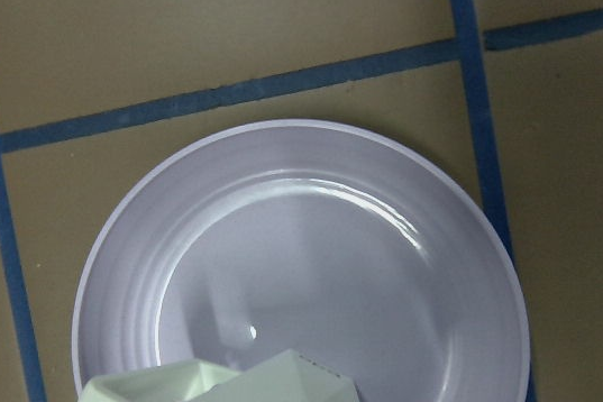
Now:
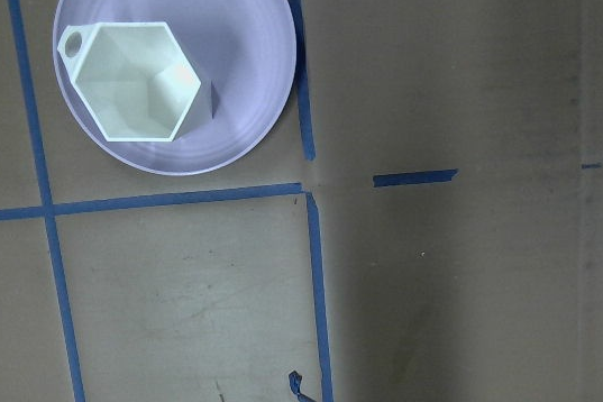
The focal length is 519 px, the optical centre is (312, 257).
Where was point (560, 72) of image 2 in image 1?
out of view
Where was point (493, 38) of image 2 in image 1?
out of view
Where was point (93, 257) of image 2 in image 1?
out of view
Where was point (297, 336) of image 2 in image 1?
out of view
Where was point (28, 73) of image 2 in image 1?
[39, 380]
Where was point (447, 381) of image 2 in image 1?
out of view
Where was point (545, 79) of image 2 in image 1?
out of view
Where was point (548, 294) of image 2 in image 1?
out of view
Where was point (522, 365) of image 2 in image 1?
out of view
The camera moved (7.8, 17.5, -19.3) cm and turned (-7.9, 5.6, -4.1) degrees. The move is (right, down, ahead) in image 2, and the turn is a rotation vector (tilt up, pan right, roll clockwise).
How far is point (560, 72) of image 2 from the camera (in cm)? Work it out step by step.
Match in image 1: out of view, so can't triangulate
Estimated depth ~ 43.8 cm
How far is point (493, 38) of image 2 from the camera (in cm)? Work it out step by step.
Match in image 1: out of view, so can't triangulate
Estimated depth ~ 43.4 cm
